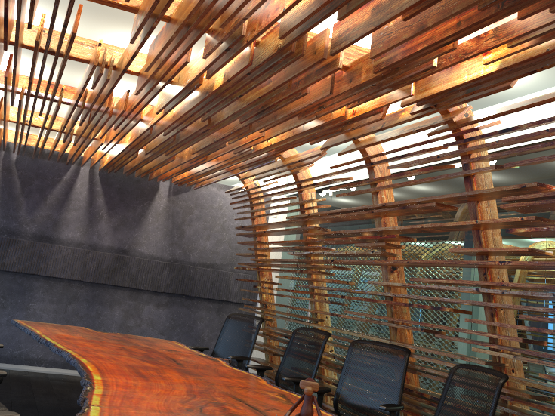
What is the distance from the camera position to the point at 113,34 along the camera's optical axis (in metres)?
5.90

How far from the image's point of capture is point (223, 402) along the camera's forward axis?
4.20m

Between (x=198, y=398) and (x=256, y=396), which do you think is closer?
(x=198, y=398)

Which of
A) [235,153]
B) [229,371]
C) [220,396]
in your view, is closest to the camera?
[220,396]

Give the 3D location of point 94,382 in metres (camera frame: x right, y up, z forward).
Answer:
(-1.12, -1.05, 4.24)

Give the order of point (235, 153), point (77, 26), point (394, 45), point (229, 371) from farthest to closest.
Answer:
point (235, 153), point (229, 371), point (77, 26), point (394, 45)

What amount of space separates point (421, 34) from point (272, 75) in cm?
117

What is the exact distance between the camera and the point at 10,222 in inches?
377

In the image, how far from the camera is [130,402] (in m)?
3.75

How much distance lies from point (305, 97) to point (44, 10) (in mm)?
2436

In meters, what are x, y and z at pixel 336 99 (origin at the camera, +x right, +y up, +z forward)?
(0.44, 0.81, 4.88)

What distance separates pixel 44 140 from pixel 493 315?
19.2ft

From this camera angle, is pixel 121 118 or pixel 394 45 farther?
pixel 121 118

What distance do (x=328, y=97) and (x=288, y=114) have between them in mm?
590

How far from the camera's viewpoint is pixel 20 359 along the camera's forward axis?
31.4 ft

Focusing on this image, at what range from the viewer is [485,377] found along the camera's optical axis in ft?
14.3

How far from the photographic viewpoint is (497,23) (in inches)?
137

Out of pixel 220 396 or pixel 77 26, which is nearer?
pixel 77 26

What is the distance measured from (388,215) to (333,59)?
2126 millimetres

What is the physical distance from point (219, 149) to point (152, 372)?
2.80 m

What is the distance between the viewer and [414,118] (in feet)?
16.2

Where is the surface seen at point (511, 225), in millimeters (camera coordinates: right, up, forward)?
(1564, -110, 4501)

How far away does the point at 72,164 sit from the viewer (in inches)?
388
